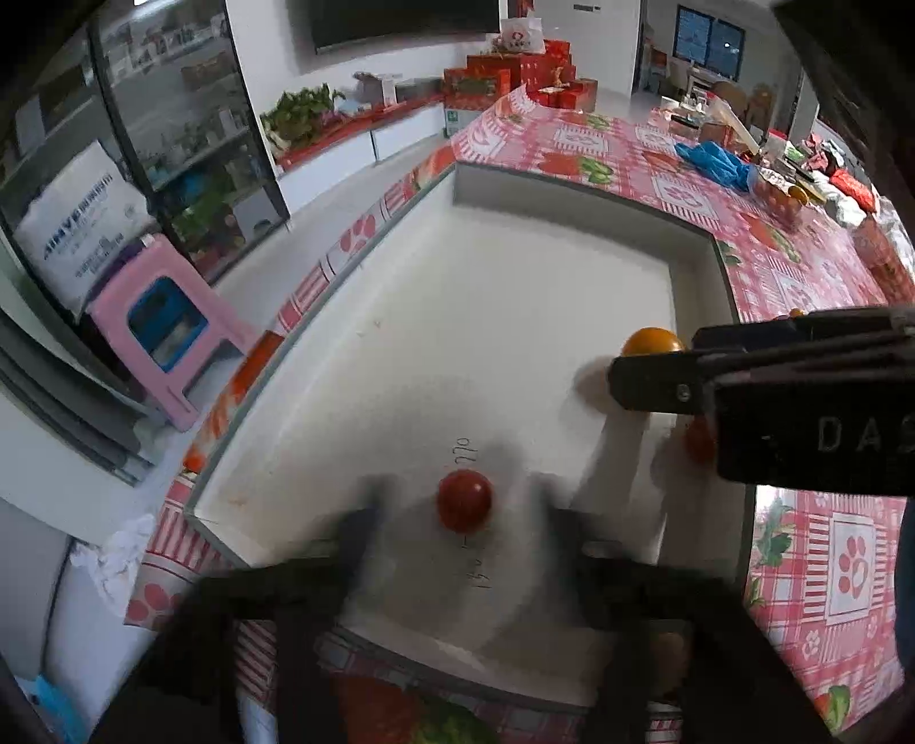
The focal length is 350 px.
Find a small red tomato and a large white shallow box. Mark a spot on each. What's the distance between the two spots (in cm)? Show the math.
Small red tomato: pixel (464, 500), depth ≈ 12.0 cm
Large white shallow box: pixel (692, 240), depth ≈ 20.7 cm
Gap in the image plane ≈ 23.0 cm
Depth gap = 20.7 − 12.0 = 8.7 cm
Total distance = √(gap in the image plane² + depth gap²) = √(23.0² + 8.7²) = 24.6 cm
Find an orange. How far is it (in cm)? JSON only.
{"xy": [652, 342], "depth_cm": 13.7}
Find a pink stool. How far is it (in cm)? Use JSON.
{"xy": [166, 337], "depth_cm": 91.5}
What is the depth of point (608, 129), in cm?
42.0
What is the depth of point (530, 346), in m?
0.181
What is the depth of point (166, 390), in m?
0.706
